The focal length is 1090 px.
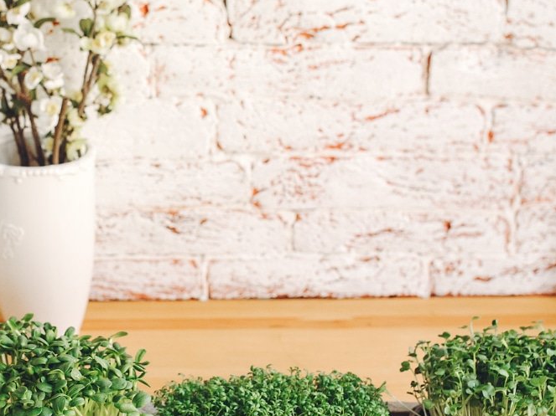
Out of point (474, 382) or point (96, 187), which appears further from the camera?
point (96, 187)

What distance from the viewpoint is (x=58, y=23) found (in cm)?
149

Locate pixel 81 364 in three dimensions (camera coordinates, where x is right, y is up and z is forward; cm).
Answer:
(-20, -16, 107)

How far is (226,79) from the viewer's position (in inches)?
63.6

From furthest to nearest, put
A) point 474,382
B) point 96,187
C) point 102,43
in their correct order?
point 96,187 → point 102,43 → point 474,382

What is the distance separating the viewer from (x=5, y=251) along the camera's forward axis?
1456 millimetres

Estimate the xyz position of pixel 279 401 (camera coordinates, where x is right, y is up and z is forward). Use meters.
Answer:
(0.00, -0.20, 1.11)

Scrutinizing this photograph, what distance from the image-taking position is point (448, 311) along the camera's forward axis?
5.66 feet

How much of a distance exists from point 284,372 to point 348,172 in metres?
0.34

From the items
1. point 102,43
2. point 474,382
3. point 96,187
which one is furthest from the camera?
point 96,187

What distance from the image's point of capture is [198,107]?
5.32 feet

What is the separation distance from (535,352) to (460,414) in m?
0.10

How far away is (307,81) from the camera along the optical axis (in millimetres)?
1630

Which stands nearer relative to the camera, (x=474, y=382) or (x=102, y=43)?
(x=474, y=382)

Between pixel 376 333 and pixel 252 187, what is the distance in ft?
0.94

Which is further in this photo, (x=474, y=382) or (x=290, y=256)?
(x=290, y=256)

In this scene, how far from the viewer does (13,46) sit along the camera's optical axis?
4.52 feet

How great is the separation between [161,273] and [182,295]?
0.17 feet

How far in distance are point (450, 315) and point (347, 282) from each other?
0.54 ft

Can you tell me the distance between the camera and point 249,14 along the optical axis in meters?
1.59

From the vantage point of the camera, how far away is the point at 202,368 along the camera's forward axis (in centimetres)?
150

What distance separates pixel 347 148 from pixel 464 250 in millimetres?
256

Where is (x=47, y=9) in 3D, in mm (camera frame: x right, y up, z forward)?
(-328, 284, 1525)
